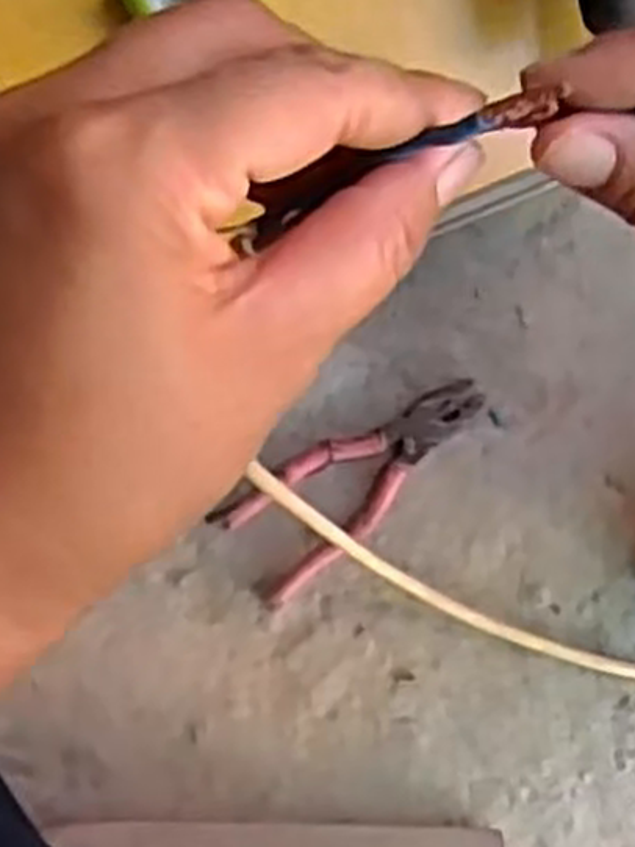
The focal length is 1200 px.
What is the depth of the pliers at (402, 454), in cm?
78.0
